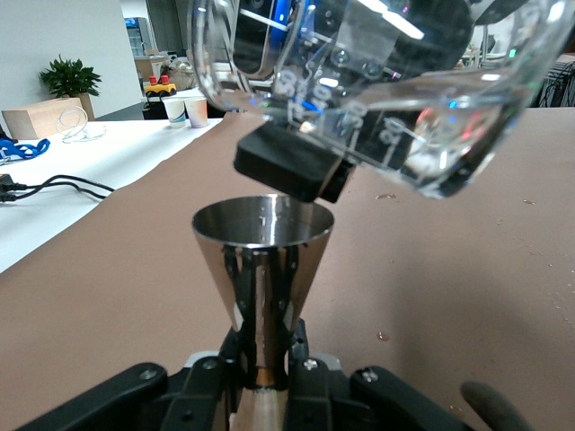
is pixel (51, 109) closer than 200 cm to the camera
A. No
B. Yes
B
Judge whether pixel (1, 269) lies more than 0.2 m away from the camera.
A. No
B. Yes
B
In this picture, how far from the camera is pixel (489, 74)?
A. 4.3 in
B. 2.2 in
A
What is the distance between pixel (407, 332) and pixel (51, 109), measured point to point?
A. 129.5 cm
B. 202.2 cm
A
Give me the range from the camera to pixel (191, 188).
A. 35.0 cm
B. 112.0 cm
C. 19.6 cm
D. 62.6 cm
D
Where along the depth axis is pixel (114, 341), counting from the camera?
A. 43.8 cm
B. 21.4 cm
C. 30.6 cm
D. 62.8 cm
C
